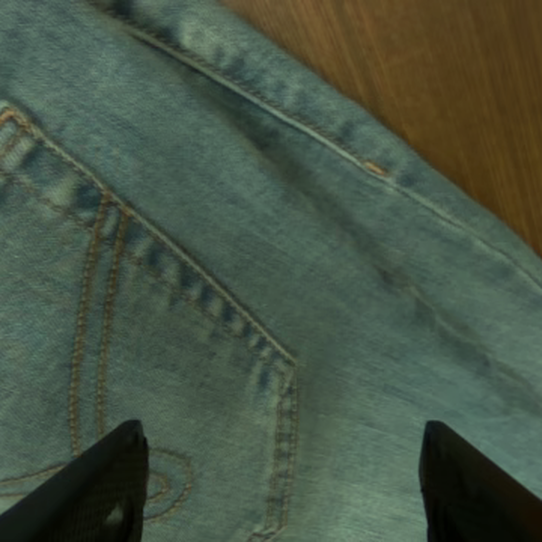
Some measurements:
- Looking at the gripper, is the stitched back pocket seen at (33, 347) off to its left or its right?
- Left
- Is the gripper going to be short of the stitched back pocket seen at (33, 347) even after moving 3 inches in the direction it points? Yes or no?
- No
